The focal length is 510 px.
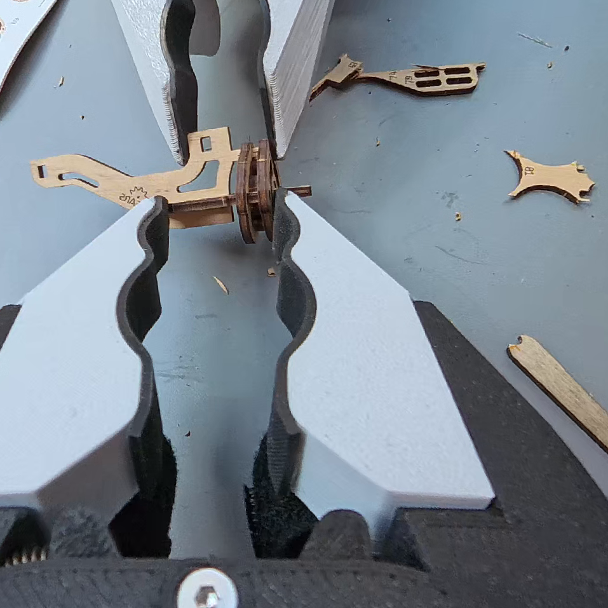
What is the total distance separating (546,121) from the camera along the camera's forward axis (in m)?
0.20

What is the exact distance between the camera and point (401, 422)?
77 millimetres

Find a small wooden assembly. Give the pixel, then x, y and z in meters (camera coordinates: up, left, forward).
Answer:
(141,180), at (0.039, 0.051, 0.151)

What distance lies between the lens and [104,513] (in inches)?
2.94

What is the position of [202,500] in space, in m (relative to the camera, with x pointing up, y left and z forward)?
(-0.055, 0.030, 0.150)

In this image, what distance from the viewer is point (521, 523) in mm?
69

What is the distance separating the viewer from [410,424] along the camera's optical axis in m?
0.08

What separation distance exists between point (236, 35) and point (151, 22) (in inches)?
3.40

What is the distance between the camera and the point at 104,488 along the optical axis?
70 millimetres

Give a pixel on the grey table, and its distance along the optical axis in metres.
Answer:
(603, 31), 0.210 metres

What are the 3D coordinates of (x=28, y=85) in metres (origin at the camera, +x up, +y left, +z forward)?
(0.099, 0.125, 0.206)

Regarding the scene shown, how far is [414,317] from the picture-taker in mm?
95

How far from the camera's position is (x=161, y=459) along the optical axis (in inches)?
5.98
